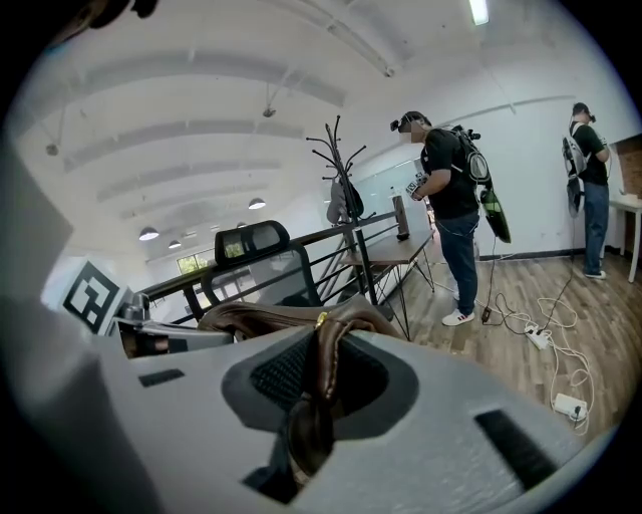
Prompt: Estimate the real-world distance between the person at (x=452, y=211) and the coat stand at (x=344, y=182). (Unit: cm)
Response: 74.1

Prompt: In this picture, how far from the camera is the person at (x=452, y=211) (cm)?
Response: 77.9

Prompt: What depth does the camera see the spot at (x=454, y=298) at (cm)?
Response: 126.8

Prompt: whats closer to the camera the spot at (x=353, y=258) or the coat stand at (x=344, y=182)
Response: coat stand at (x=344, y=182)

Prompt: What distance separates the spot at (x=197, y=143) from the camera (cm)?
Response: 232.0

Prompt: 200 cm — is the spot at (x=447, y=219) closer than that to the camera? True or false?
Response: true

